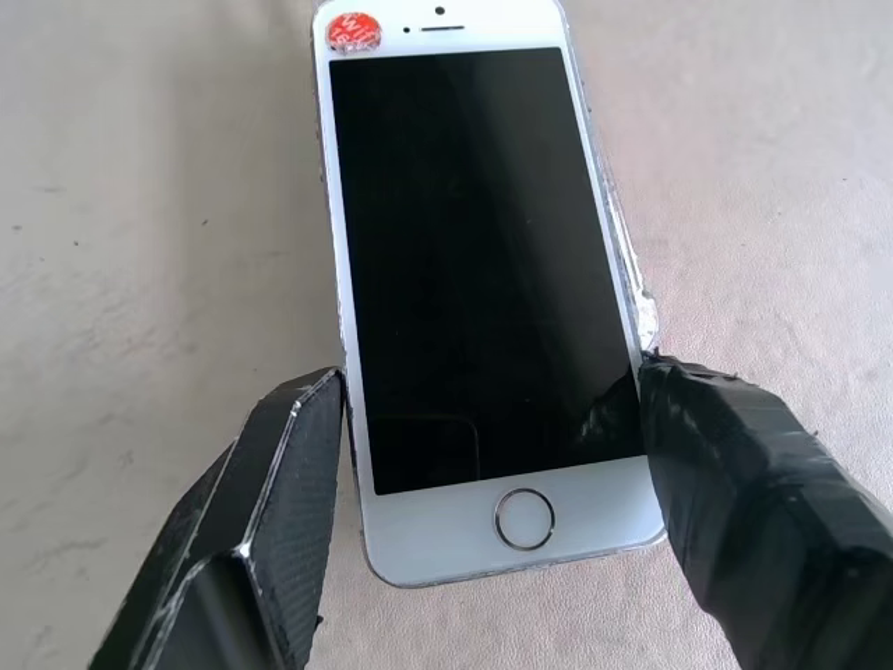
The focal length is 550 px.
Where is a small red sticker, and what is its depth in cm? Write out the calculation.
Position in the image: (352, 28)
Opposite edges: (327, 31), (380, 31)
Size in the image = 380 - 327 = 53 px
True size: about 1.1 cm
Distance from the camera = focal length * true size / size in the image = 550 * 1.1 / 53 = 11.4 cm
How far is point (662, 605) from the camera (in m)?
0.101
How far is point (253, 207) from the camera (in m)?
0.123
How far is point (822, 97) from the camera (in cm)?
13.9
